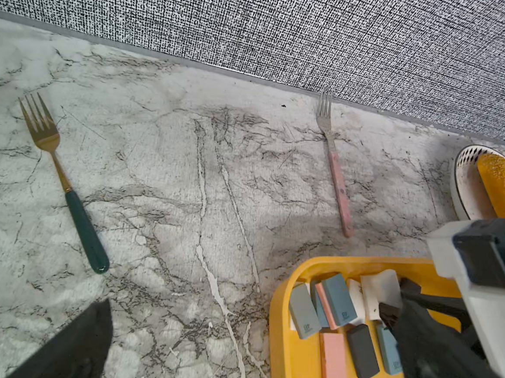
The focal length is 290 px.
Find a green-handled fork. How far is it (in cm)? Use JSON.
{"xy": [39, 121], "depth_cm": 31.1}
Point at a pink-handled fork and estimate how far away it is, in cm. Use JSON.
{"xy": [323, 110], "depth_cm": 45.9}
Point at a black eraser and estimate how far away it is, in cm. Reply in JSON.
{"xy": [361, 347], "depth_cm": 30.7}
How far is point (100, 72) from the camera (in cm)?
36.4
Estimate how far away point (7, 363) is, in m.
0.23
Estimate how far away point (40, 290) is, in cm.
25.3
